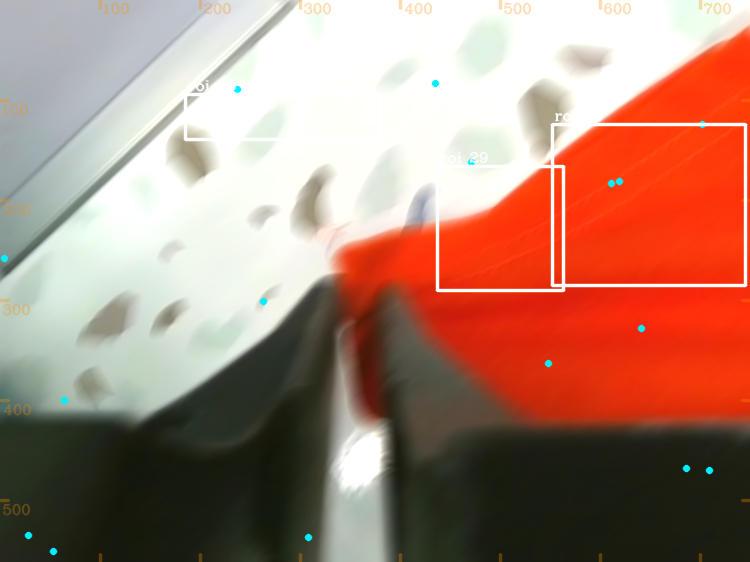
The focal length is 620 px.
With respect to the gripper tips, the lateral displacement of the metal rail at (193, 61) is 6.0 cm to the left.
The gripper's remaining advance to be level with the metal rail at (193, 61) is 9.5 cm.
